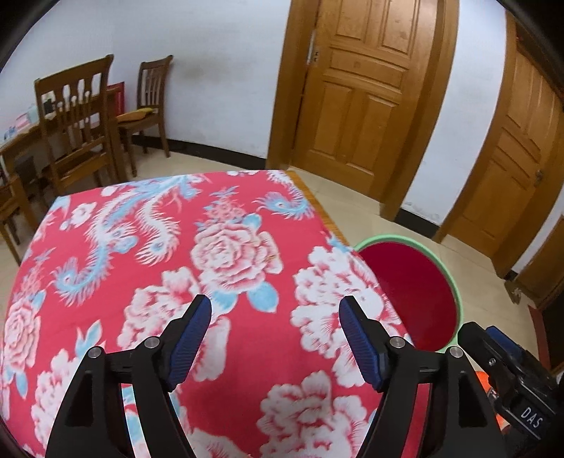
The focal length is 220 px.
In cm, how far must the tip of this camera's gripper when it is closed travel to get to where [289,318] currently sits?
9.9

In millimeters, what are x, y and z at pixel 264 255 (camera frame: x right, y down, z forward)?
(-16, 19, 276)

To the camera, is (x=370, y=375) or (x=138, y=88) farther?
(x=138, y=88)

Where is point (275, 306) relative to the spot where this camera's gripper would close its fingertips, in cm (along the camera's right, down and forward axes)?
(-0.1, 3.5, 9.5)

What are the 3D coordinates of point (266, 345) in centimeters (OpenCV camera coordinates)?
(-1.0, 10.0, 19.3)

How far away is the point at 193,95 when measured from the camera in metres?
1.317

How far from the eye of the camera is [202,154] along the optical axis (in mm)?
1655

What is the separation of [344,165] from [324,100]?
513mm

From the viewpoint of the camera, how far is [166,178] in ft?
1.258

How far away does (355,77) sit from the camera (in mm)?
1078

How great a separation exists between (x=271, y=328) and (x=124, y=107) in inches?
96.24

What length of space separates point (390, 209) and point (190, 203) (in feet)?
4.461

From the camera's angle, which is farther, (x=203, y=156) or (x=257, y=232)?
(x=203, y=156)

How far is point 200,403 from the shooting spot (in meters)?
0.141

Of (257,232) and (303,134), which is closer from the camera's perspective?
(257,232)

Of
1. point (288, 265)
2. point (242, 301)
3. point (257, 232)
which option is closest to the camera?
point (242, 301)

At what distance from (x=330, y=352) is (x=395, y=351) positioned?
0.145 metres

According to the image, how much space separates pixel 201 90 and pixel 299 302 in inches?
66.79

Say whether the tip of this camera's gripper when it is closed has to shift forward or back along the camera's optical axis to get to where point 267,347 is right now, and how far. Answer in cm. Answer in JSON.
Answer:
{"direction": "forward", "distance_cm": 6.1}

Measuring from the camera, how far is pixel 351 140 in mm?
1380

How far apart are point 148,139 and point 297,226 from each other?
6.946 ft

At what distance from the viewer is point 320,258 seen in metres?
0.284

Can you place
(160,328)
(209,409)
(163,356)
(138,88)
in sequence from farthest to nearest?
(138,88), (160,328), (209,409), (163,356)

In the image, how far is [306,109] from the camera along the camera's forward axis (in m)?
1.377

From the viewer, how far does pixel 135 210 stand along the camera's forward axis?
0.303 m

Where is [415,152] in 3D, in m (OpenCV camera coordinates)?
(0.820, -0.529, 1.028)

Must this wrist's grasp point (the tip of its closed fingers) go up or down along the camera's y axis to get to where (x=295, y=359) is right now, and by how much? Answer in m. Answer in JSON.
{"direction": "down", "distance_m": 0.078}
